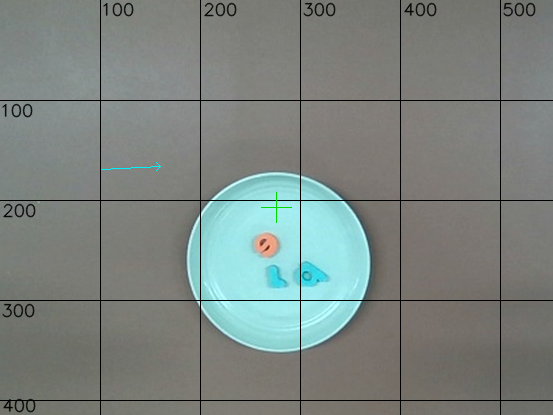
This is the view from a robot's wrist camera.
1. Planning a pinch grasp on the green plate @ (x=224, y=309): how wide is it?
My estimate is 20.0cm.
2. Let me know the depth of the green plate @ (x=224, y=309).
About 56.9cm from the camera.
